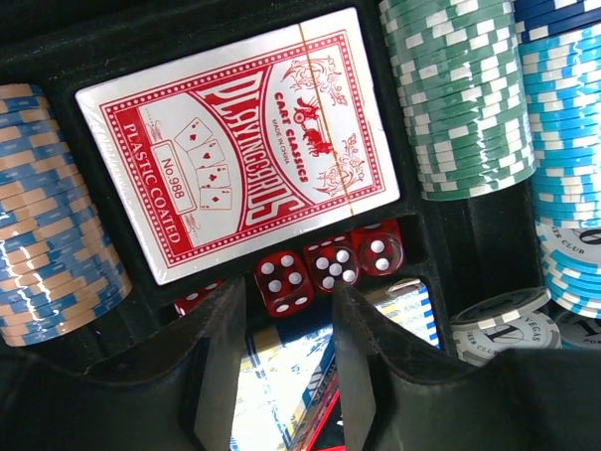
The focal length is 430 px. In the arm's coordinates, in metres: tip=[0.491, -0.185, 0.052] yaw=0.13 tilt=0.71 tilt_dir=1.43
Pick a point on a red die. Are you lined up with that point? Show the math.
Red die: pixel (280, 273)
Going straight down, the gripper lands at: (284, 290)
Offset right in the image ≈ 0.000 m
Offset up in the image ≈ 0.005 m
Image right, in the arm's axes = (cos(yaw), sin(yaw)) = (cos(0.13), sin(0.13)) = (0.992, 0.130)
Image up, in the arm's axes = (-sin(yaw), cos(yaw)) = (-0.130, 0.992)
Move = offset right * image right + offset up * image up = 0.000 * (0.992, 0.130) + 0.005 * (-0.130, 0.992) = (-0.001, 0.005) m
Goal = tip + move = (0.491, -0.185) + (-0.001, 0.005) = (0.490, -0.180) m
Distance to move = sqrt((-0.001)^2 + 0.005^2) = 0.005 m
Lined up (within 0.02 m)? 0.005 < 0.02, so yes
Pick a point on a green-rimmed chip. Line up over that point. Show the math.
Green-rimmed chip: pixel (418, 139)
Going straight down, the gripper lands at: (284, 290)
Offset right in the image ≈ 0.044 m
Offset up in the image ≈ 0.052 m
Image right, in the arm's axes = (cos(yaw), sin(yaw)) = (cos(0.13), sin(0.13)) = (0.992, 0.130)
Image up, in the arm's axes = (-sin(yaw), cos(yaw)) = (-0.130, 0.992)
Move = offset right * image right + offset up * image up = 0.044 * (0.992, 0.130) + 0.052 * (-0.130, 0.992) = (0.037, 0.057) m
Goal = tip + move = (0.491, -0.185) + (0.037, 0.057) = (0.528, -0.128) m
Distance to move = sqrt(0.037^2 + 0.057^2) = 0.068 m
Lined up before moving (within 0.02 m)? 0.068 >= 0.02, so no
